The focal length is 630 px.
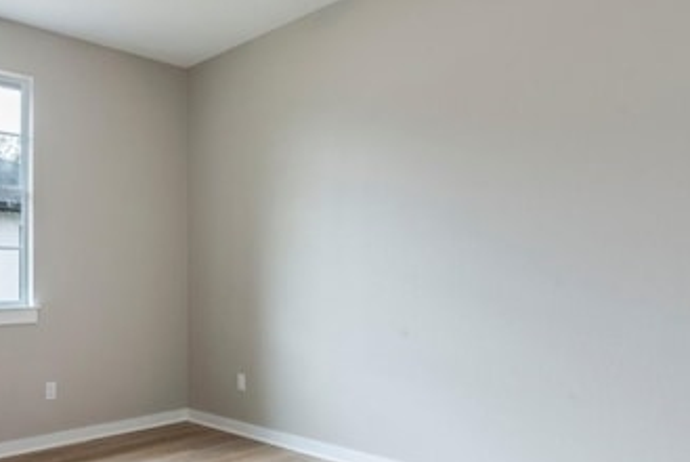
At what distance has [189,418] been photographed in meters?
4.71

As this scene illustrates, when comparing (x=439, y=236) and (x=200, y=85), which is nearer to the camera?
(x=439, y=236)

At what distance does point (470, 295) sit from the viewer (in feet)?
11.3

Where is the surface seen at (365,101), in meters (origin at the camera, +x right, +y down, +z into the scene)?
(0.09, -0.76, 3.90)

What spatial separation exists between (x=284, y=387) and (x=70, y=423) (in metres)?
1.48

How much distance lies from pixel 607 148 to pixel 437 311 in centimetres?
111

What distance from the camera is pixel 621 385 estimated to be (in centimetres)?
301

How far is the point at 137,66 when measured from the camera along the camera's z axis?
454 centimetres

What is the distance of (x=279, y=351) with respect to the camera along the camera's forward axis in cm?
421

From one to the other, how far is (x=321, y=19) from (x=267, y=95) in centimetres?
61

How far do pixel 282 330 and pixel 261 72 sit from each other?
1.79 m

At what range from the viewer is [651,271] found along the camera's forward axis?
9.79ft

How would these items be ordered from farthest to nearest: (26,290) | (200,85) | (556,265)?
1. (200,85)
2. (26,290)
3. (556,265)

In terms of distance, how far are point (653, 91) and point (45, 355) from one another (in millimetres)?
3591

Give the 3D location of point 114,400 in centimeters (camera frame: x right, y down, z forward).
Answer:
(-165, 121, 422)

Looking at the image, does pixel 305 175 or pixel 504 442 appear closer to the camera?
pixel 504 442

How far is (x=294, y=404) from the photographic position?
411 cm

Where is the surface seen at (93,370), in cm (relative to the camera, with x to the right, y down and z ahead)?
(-175, 97, 410)

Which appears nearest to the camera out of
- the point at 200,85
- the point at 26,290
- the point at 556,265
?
the point at 556,265

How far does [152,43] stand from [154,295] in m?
1.81

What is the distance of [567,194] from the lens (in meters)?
3.20

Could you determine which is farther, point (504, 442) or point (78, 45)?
point (78, 45)

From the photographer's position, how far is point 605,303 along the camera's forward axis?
3.08 m
